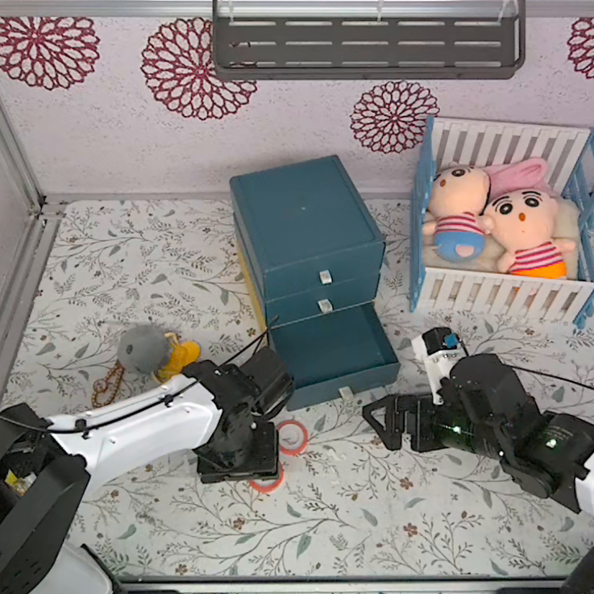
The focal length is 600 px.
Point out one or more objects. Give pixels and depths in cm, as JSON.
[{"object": "teal drawer cabinet", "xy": [313, 246], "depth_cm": 86.9}, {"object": "teal bottom drawer", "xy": [349, 338], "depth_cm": 102.2}, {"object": "grey plush keychain", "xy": [143, 350], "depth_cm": 92.9}, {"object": "plush doll blue outfit", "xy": [459, 196], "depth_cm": 104.7}, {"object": "white blue toy crib", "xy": [575, 162], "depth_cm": 110.3}, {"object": "plush doll striped shirt", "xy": [521, 222], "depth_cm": 100.7}]
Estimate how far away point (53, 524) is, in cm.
45.0
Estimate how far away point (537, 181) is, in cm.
110.0
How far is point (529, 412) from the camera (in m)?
0.633
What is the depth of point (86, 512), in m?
0.851
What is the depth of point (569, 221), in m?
1.054
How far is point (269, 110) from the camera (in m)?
1.133
